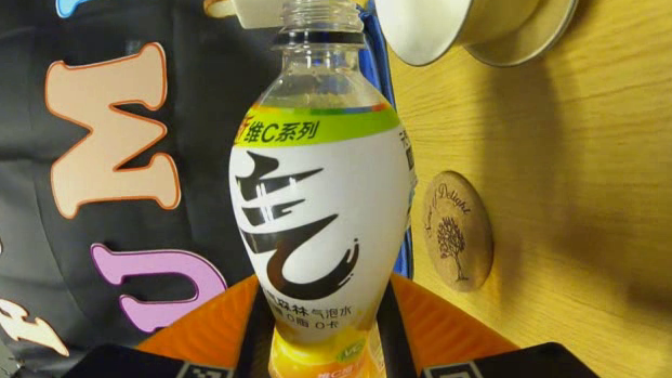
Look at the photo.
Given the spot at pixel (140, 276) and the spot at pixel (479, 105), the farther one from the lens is the spot at pixel (140, 276).
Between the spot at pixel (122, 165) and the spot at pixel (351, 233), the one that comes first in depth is the spot at pixel (351, 233).
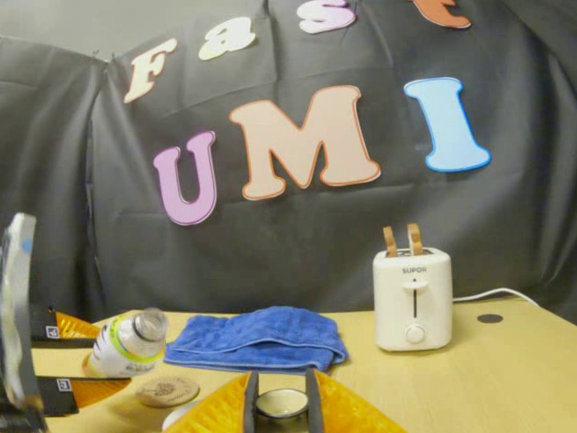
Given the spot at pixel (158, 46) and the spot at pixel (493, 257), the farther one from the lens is the spot at pixel (158, 46).
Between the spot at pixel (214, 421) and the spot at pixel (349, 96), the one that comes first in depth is the spot at pixel (214, 421).
